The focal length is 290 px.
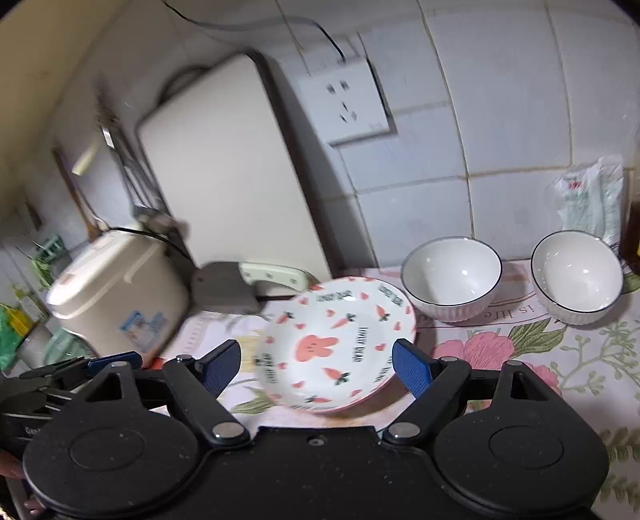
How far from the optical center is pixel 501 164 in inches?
11.38

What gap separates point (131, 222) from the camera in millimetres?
470

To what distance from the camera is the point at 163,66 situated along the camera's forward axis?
1.067ft

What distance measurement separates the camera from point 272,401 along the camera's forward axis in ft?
1.088

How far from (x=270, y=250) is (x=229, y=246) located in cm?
7.8

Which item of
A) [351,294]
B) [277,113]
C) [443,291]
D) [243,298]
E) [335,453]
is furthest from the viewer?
[243,298]

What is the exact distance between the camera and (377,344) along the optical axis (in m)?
0.334

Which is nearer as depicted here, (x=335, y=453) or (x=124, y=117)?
(x=335, y=453)

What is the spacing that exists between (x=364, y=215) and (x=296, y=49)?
243mm

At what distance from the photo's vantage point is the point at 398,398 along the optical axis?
0.909ft

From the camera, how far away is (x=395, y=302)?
13.82 inches

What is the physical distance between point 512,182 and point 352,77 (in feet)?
0.754

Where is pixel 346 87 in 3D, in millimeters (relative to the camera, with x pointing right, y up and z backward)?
(36, 218, -290)

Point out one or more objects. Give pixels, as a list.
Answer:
- floral cloth [580, 360]

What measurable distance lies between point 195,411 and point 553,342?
0.338 meters

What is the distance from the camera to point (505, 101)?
23.9 centimetres

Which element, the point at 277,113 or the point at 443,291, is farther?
the point at 443,291

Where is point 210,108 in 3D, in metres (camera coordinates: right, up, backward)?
(-0.141, 0.229, -0.338)
